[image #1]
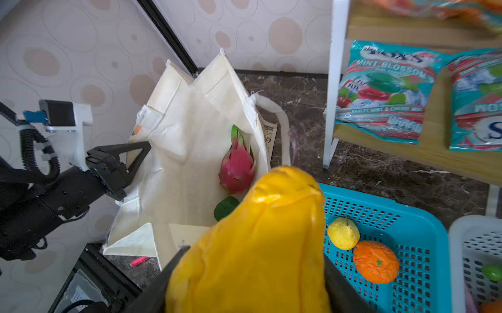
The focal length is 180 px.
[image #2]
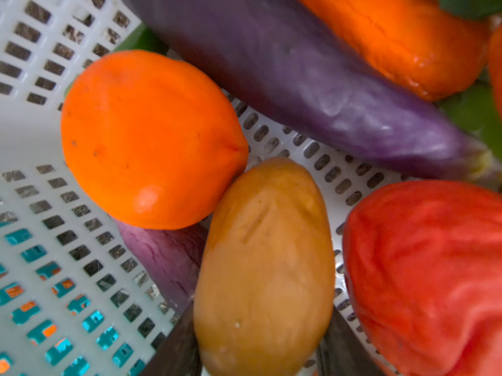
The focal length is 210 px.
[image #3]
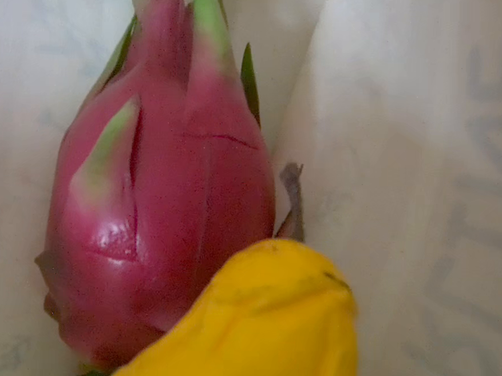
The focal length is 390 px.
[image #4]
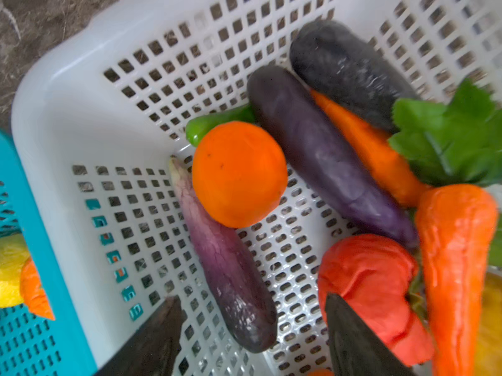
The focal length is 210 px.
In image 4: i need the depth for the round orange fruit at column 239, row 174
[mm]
136
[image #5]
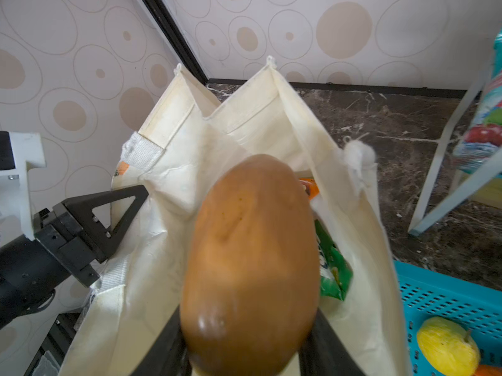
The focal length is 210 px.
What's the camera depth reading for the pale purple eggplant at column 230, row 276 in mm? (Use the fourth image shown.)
160
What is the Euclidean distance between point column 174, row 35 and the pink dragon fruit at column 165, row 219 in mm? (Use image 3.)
54
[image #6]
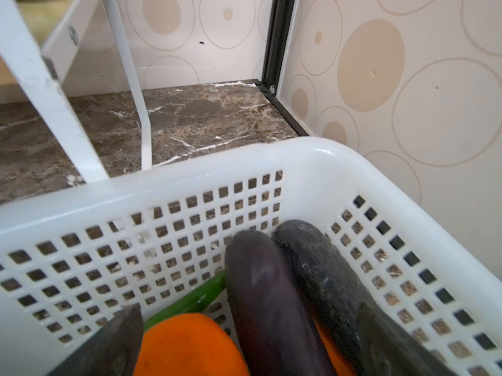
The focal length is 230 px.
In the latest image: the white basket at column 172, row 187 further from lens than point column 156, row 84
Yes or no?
no
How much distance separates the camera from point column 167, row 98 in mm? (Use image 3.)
117
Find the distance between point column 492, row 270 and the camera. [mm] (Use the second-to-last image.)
295
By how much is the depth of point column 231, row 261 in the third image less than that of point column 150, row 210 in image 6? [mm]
41
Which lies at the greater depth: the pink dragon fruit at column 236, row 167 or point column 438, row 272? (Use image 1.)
pink dragon fruit at column 236, row 167
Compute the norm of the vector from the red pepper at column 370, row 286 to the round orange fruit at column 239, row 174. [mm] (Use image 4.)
101
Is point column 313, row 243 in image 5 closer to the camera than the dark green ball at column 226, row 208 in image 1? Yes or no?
yes
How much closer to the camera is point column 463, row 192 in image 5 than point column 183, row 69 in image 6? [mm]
226
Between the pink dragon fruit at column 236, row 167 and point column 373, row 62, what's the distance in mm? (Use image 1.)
316
